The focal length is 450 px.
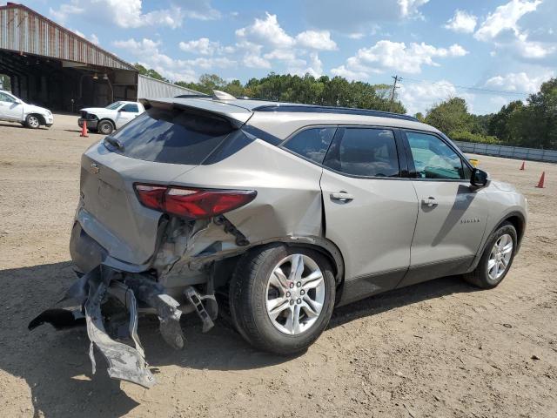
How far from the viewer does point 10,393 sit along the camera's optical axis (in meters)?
2.71

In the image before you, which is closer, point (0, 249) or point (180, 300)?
point (180, 300)

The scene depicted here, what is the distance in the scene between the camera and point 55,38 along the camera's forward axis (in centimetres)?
3606

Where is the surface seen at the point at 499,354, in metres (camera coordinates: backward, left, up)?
(-3.64, -1.78, -1.17)

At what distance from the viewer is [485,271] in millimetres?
4934

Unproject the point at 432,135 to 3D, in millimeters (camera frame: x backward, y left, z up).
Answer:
(-4348, -1487, 708)

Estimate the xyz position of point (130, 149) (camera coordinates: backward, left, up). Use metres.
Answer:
(-3.31, 1.08, 0.44)

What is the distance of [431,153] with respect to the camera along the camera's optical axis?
4.27 metres

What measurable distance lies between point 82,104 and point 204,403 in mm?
54581

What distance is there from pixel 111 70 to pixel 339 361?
144 feet

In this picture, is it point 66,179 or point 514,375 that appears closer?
point 514,375

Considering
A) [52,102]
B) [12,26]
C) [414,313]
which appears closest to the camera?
[414,313]

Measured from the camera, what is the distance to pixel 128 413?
8.59ft

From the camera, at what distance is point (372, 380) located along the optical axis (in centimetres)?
316

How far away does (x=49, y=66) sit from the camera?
46.9 m

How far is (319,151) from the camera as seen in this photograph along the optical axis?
3410 millimetres

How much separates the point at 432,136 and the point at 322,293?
2017mm

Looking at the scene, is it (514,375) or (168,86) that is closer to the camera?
(514,375)

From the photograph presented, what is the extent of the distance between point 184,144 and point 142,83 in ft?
138

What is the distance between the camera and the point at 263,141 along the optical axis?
3.15 metres

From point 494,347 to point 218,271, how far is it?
2421 millimetres

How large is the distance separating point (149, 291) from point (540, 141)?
258ft

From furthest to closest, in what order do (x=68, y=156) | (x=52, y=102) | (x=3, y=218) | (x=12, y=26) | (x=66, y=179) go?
(x=52, y=102) → (x=12, y=26) → (x=68, y=156) → (x=66, y=179) → (x=3, y=218)
